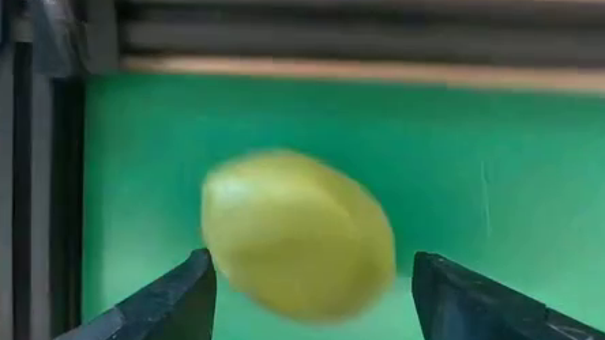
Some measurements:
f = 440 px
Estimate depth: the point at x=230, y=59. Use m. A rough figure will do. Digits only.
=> 0.14
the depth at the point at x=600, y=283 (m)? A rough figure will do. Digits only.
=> 0.16
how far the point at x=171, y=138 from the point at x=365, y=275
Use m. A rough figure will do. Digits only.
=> 0.08
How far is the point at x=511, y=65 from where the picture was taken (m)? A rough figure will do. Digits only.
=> 0.14
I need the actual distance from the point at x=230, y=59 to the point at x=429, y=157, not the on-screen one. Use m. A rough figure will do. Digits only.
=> 0.07
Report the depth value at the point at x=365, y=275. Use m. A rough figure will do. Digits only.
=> 0.12
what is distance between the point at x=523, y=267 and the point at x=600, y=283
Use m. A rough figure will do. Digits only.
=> 0.03
